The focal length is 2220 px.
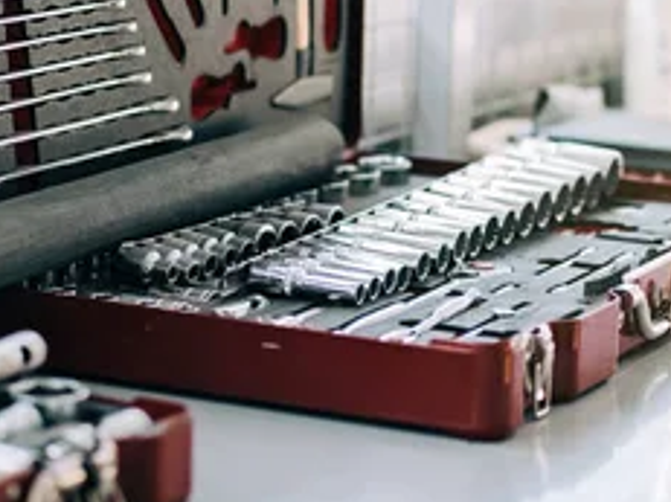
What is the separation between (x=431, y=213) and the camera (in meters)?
1.65

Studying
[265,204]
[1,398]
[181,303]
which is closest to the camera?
[1,398]

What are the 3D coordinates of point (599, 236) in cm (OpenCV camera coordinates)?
(20, -1, 166)

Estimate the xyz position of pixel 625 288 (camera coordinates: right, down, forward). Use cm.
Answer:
(19, 3, 148)

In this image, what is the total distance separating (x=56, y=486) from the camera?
1.09m

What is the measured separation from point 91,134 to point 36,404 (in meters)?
0.46

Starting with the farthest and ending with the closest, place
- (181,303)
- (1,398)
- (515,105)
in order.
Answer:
(515,105), (181,303), (1,398)

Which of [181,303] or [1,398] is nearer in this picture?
[1,398]

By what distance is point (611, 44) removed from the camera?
2.77 metres

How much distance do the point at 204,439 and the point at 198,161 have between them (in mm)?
337

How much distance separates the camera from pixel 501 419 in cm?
133

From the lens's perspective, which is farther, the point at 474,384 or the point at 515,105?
the point at 515,105

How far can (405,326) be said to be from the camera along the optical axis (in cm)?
141

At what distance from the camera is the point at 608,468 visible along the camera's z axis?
1298mm

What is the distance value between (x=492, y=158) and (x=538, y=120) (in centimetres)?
56

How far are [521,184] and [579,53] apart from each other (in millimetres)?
988

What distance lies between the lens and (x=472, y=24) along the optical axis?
2300 millimetres

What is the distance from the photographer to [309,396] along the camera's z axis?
1373 mm

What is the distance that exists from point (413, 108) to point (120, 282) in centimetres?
86

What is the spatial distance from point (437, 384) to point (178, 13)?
488 mm

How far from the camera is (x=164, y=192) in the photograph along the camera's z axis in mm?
1554

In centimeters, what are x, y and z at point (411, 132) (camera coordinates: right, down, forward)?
(8, -12, 231)

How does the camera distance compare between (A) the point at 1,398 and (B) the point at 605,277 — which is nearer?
(A) the point at 1,398
